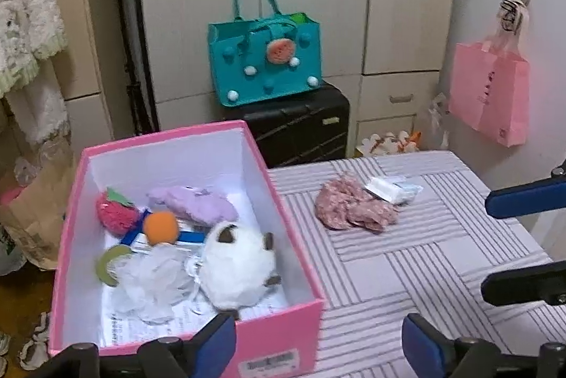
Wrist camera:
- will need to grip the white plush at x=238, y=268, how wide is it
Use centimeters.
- Something like 7.2 centimeters.
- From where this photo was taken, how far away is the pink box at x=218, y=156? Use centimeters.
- It's 48.6 centimeters away.
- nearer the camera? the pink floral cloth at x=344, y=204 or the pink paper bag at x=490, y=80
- I'd say the pink floral cloth.
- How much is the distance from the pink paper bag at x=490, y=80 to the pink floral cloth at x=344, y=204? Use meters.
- Looks like 0.878 meters.
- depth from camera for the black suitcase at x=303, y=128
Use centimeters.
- The depth is 108.2 centimeters.
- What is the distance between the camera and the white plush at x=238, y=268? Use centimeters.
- The camera is 35.7 centimeters from the white plush at x=238, y=268.
